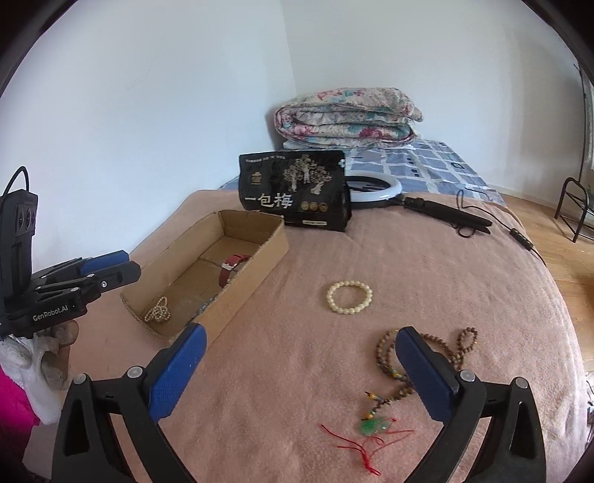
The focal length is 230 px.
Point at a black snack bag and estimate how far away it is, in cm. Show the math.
Position in the image: (297, 193)
Endpoints: (294, 150), (294, 226)
Span in pixels = 226 − 150 = 76 px
Real span ≈ 14.9 cm
Depth = focal length × real span ÷ span in pixels = 230 × 14.9 ÷ 76 = 45.1 cm
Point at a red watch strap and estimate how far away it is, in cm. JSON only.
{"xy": [231, 269], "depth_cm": 29.3}
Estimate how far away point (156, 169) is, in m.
0.54
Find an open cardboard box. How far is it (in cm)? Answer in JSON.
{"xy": [260, 259], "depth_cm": 31.5}
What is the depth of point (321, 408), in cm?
19.1
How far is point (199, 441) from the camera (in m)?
0.17
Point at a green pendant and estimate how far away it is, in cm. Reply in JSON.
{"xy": [375, 425], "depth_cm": 16.5}
